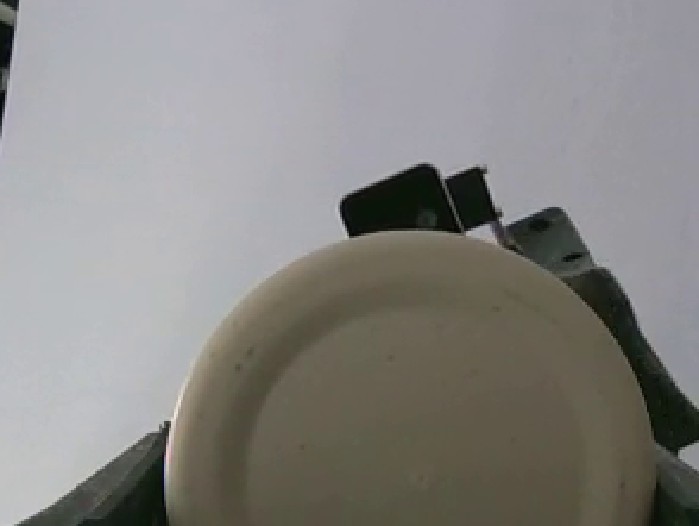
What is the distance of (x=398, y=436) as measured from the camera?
0.11m

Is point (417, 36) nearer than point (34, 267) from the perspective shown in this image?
Yes

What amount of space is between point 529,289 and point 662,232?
2.550ft

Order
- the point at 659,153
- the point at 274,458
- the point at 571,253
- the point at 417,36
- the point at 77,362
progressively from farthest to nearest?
the point at 77,362 > the point at 417,36 > the point at 659,153 > the point at 571,253 > the point at 274,458

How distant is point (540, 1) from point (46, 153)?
0.55m

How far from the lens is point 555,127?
878 mm

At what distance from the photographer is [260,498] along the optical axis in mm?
114

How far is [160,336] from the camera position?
987mm

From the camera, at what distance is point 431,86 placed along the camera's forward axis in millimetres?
914

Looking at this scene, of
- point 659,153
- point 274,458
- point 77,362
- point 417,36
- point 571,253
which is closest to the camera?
point 274,458

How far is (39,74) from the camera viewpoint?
104.3cm

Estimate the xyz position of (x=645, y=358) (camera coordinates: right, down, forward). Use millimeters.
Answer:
(72, 23, 221)

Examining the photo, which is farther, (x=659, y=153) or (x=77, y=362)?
(x=77, y=362)

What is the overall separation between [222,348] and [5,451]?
1.00 meters

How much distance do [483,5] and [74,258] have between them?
502mm

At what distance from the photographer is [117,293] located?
1.00m

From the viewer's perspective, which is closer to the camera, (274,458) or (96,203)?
(274,458)

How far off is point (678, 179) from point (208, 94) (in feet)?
1.57

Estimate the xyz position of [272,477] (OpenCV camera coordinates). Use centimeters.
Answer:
(-0.9, 2.6, 11.5)

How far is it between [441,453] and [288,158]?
853 mm

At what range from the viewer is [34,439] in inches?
40.39

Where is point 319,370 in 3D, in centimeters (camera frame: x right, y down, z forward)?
(-0.4, 1.3, 11.6)

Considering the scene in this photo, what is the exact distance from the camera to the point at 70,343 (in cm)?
101.7
